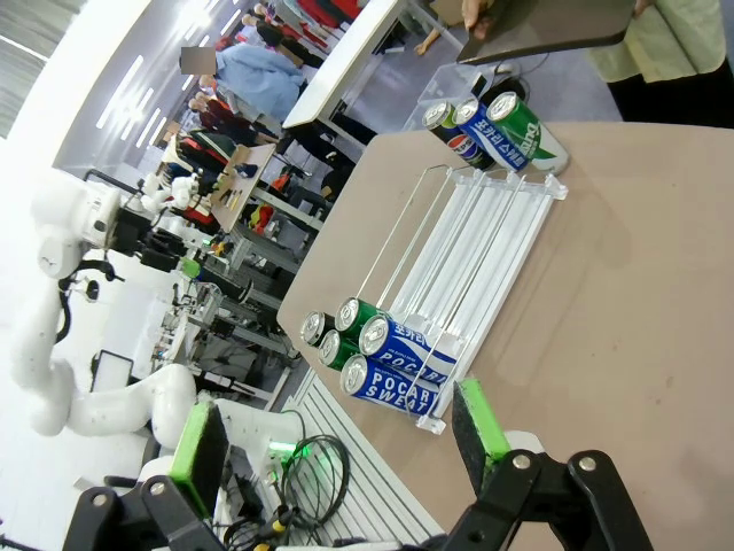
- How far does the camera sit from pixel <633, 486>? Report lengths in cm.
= 30.8
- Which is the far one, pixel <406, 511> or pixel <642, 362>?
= pixel <406, 511>
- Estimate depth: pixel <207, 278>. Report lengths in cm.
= 72.0
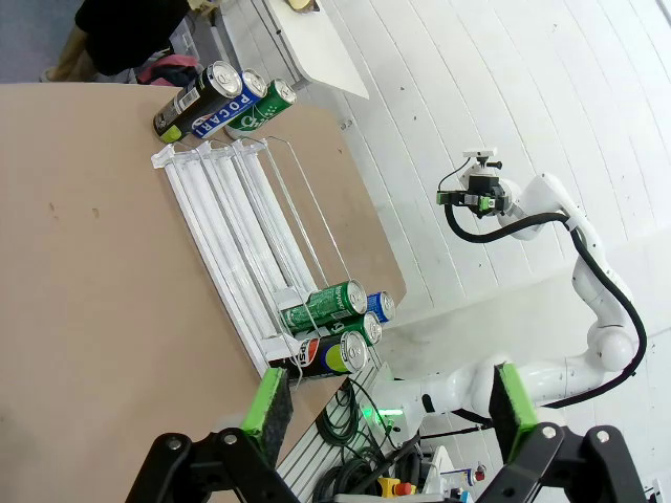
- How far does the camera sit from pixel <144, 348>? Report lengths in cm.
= 38.2
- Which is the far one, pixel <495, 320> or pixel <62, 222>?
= pixel <495, 320>
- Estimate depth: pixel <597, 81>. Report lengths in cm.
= 139.1
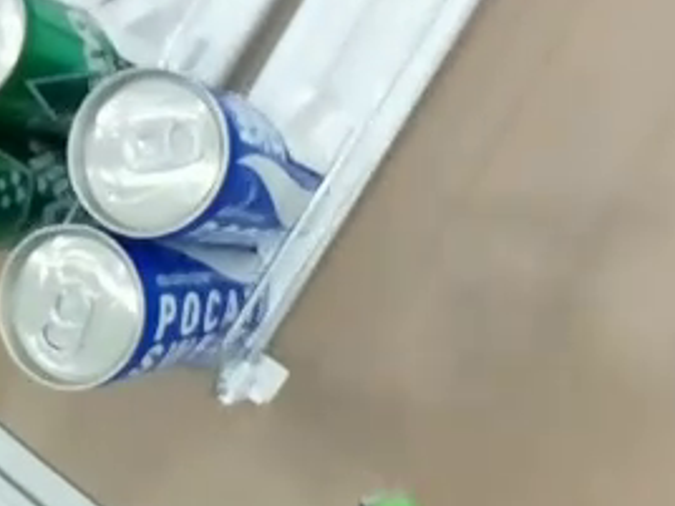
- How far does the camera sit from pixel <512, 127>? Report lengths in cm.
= 38.2
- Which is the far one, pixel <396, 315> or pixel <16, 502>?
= pixel <16, 502>
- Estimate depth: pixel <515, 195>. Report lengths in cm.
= 38.1
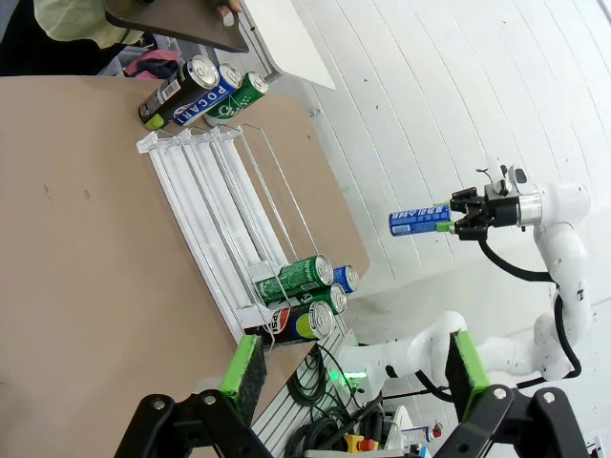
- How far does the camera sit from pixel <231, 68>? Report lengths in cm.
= 53.0
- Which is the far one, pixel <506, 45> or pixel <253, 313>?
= pixel <506, 45>
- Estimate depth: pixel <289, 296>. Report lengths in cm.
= 54.9
